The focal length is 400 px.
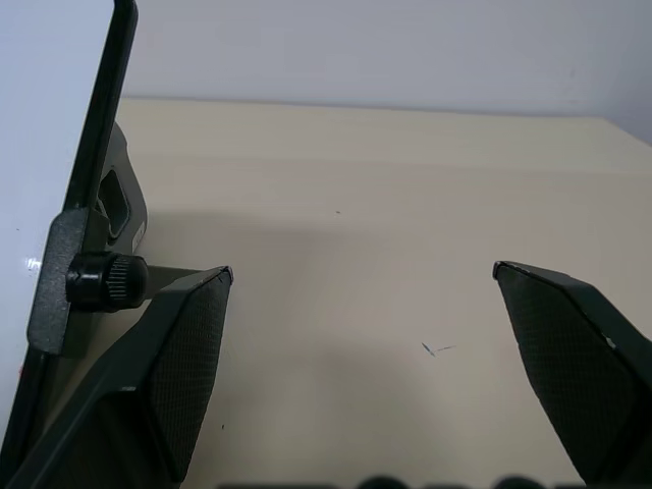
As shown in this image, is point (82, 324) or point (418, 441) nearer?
point (82, 324)

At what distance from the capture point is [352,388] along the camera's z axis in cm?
16.5

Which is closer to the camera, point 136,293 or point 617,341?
point 617,341

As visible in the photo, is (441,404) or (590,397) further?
(441,404)

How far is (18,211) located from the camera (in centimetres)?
10.3

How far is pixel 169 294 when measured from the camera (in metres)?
0.08

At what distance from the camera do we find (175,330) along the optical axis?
0.07m

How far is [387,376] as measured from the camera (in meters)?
0.17

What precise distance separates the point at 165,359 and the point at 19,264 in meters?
0.06

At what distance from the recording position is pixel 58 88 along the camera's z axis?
11.3 cm

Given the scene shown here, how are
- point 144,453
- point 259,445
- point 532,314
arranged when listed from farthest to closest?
point 259,445, point 532,314, point 144,453

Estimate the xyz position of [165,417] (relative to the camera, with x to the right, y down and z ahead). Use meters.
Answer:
(-0.025, 0.028, 0.064)

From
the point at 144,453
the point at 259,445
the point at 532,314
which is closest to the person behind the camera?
the point at 144,453

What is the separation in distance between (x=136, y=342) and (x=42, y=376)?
0.05 m

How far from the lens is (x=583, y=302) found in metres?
0.07

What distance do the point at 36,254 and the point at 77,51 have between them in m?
0.06

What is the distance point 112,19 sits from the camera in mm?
114

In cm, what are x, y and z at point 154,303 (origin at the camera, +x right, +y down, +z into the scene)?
(-3.2, 1.1, 7.6)

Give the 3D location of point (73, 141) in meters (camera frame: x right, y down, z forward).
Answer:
(-0.069, -0.029, 0.111)

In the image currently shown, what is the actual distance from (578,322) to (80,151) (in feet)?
0.41

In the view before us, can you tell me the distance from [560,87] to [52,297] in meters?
0.58

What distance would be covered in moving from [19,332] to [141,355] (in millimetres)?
56

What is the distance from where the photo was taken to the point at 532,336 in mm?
87
